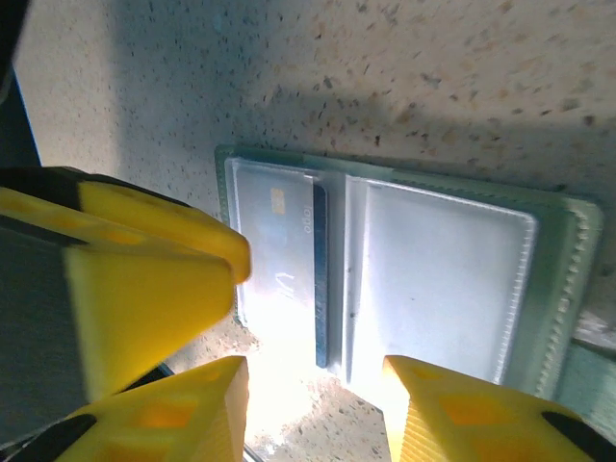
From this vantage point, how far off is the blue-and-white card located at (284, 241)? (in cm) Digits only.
16.6
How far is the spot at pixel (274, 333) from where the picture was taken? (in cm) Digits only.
19.2
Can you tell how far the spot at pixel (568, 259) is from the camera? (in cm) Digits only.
9.4
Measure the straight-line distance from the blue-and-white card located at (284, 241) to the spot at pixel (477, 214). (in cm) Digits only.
8.4
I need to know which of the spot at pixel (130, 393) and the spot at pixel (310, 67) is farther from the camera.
spot at pixel (310, 67)
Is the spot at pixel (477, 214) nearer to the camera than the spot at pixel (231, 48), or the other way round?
spot at pixel (477, 214)
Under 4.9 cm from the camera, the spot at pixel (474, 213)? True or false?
false
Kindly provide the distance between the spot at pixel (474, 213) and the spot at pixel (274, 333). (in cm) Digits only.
12.2
